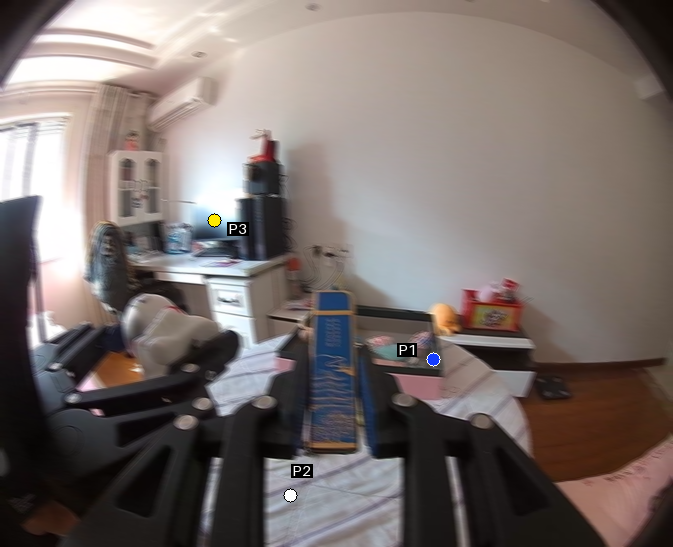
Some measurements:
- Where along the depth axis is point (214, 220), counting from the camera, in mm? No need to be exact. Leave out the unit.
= 1704
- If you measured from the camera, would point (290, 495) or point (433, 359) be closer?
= point (290, 495)
